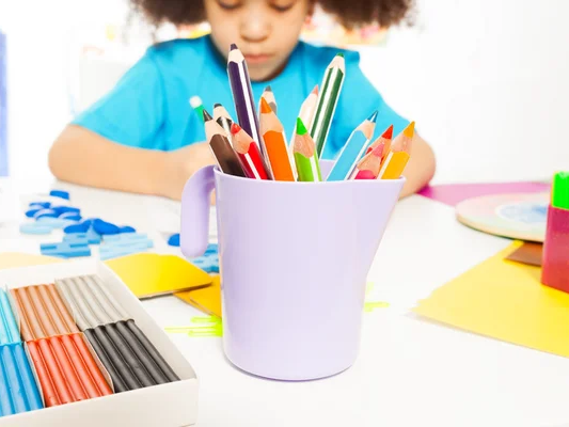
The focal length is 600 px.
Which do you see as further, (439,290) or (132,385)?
(439,290)

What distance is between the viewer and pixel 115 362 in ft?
0.81

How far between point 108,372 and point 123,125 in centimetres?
72

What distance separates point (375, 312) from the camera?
1.20ft

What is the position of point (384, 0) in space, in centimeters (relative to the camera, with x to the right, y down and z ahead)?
(23, -48, 136)

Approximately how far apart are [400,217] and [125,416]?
45cm

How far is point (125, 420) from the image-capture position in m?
0.21

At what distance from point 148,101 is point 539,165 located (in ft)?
3.78

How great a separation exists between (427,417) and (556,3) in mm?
1753

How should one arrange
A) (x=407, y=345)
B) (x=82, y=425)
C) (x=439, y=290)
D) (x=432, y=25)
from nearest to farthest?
(x=82, y=425), (x=407, y=345), (x=439, y=290), (x=432, y=25)

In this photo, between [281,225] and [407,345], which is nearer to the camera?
[281,225]

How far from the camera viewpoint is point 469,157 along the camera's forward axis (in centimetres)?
172

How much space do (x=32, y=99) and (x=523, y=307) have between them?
1.32 metres

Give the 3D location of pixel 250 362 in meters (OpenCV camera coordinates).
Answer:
(-0.02, 0.07, 0.28)

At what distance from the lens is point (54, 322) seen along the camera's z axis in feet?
0.93

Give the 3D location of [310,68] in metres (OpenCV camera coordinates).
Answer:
(0.05, -0.28, 1.16)

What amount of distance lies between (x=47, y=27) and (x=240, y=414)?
4.55ft

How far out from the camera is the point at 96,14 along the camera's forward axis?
1430mm

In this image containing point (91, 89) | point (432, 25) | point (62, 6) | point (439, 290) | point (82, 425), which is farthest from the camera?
point (432, 25)

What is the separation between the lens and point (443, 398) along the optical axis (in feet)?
0.88

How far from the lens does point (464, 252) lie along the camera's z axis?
501 millimetres

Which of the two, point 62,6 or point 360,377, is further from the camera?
point 62,6

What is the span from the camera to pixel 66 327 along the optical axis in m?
0.28
